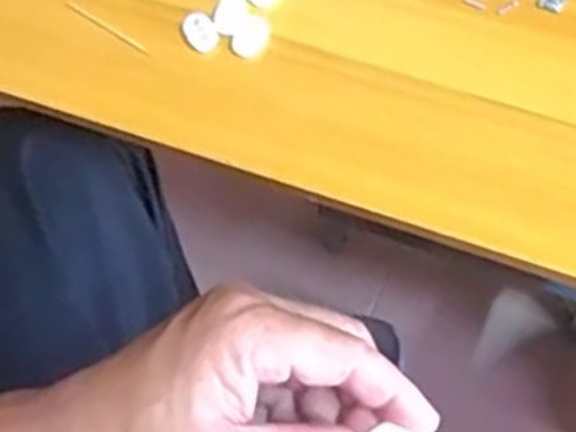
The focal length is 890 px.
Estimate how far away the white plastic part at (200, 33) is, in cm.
46.4
